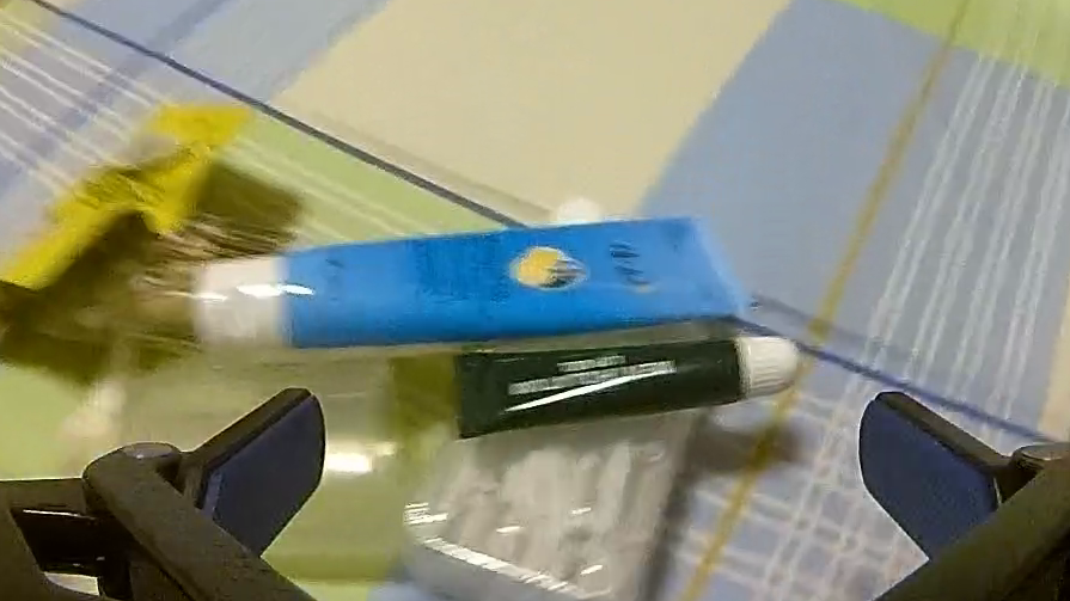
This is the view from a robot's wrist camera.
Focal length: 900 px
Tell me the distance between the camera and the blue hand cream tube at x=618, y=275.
229 mm
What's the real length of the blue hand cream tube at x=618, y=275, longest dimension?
139 mm
